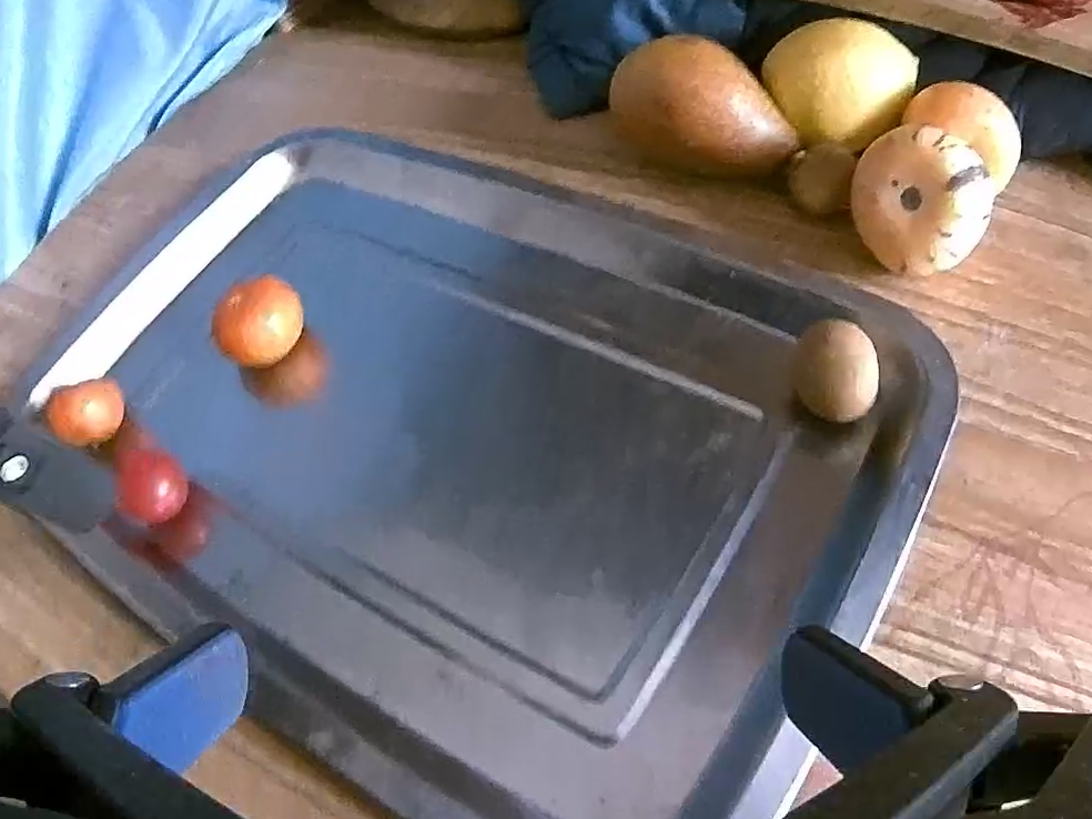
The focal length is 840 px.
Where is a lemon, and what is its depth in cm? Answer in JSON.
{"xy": [839, 82], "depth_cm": 26.7}
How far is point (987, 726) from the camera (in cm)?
7.6
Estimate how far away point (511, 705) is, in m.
0.207
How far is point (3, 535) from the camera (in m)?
0.266
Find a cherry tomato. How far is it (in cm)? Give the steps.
Pixel: (260, 317)
Edge pixels: (225, 354), (291, 288)
Span in the image = √((291 − 225)² + (354 − 288)²) = 93 px
Actual span ≈ 3.3 cm
Distance = focal length × actual span ÷ span in the image = 840 × 3.3 ÷ 93 = 29.8 cm
